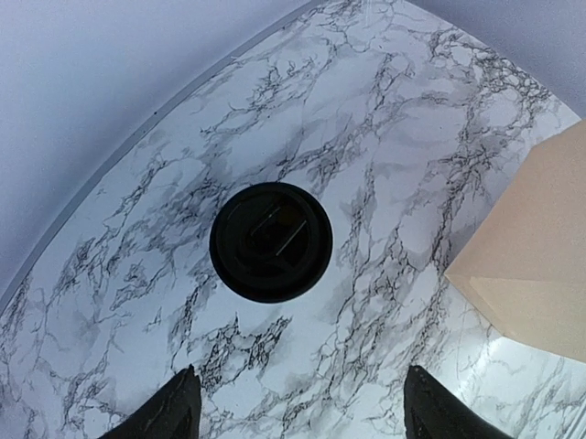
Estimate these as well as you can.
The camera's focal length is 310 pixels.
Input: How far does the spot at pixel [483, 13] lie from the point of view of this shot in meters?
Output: 0.422 m
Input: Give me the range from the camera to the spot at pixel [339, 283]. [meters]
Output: 0.314 m
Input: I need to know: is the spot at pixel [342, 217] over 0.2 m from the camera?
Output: yes
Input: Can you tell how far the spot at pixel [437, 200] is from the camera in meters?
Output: 0.335 m
